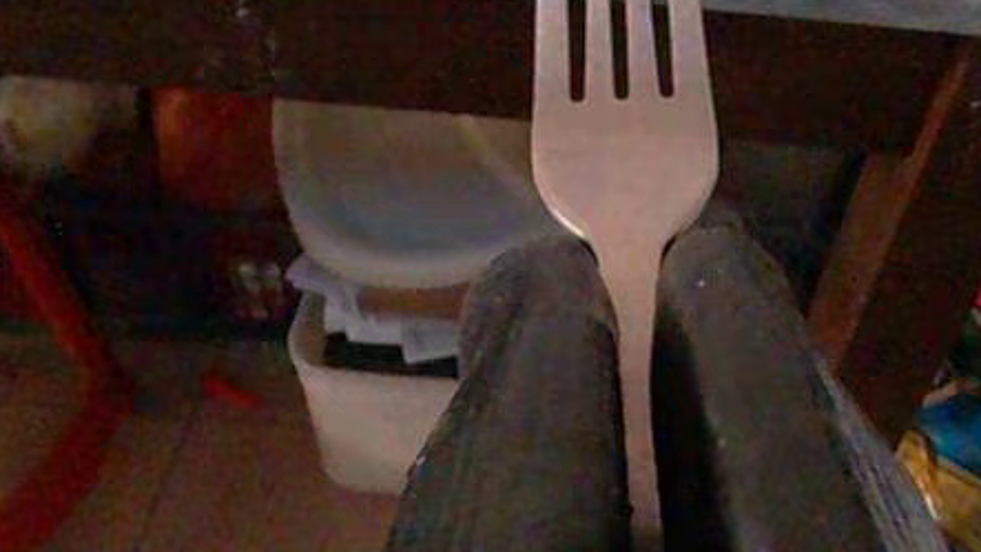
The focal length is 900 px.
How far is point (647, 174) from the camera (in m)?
0.10
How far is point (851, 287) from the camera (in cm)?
47.1
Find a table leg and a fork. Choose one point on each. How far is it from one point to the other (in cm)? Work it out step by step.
Table leg: at (928, 218), depth ≈ 42.8 cm
Fork: at (625, 162), depth ≈ 10.7 cm
Difference across the image ≈ 17.0 cm
Depth difference = 42.8 - 10.7 = 32.1 cm
Total distance = √(difference across the image² + depth difference²) = √(17.0² + 32.1²) = 36.3 cm
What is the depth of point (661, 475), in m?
0.07
